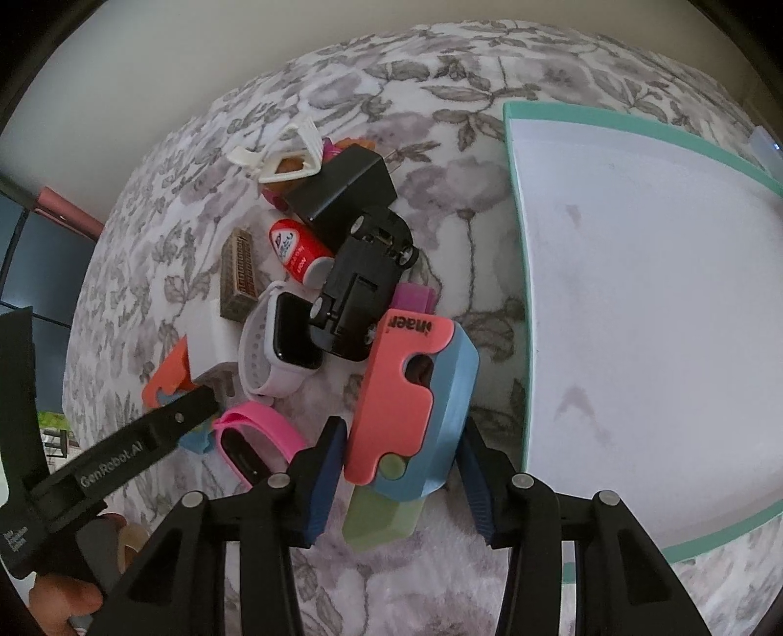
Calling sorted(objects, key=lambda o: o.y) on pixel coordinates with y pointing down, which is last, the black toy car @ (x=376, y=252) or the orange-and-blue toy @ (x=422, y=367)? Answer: The orange-and-blue toy.
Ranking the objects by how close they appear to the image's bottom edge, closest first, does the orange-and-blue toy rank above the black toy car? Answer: Yes.
